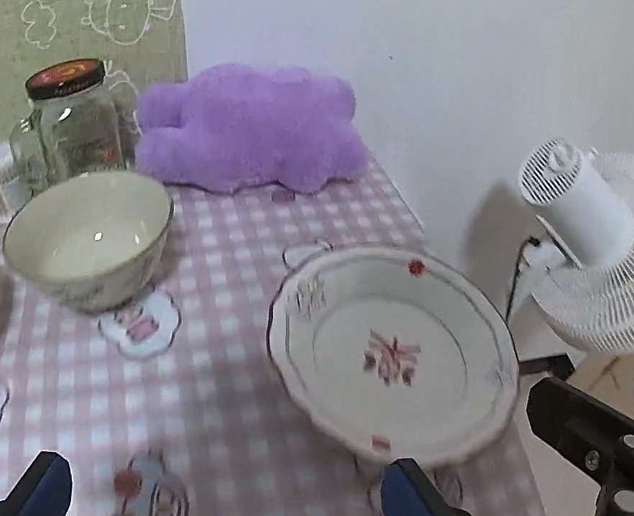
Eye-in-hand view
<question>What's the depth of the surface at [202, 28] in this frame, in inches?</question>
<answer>about 15.8 inches</answer>
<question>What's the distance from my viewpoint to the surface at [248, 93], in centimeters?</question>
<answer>about 39.2 centimeters</answer>
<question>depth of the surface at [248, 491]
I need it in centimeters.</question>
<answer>about 22.4 centimeters</answer>
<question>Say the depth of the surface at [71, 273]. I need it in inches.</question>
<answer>about 11.8 inches</answer>
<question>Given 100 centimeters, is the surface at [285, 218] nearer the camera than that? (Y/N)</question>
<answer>Y</answer>
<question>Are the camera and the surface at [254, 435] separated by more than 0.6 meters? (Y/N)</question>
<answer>N</answer>
